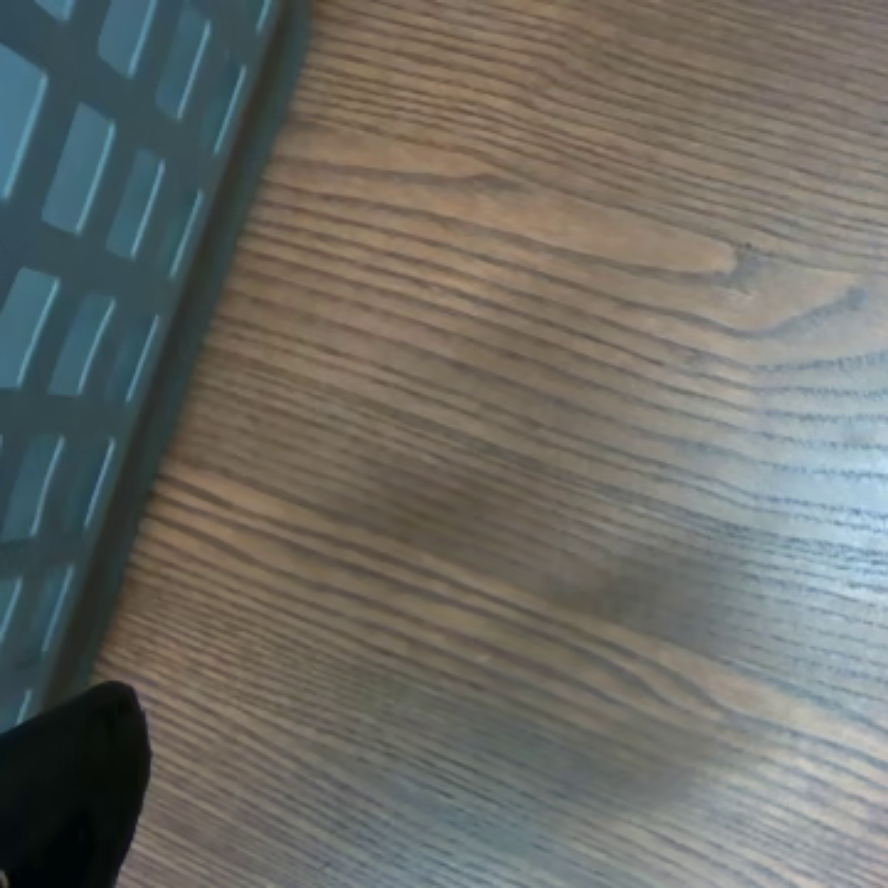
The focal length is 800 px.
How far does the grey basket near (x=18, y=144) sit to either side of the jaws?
That's 10.1 centimeters left.
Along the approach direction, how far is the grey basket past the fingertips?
8.9 centimeters or so.
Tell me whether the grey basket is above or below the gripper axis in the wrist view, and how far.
Go 5.8 centimeters up.
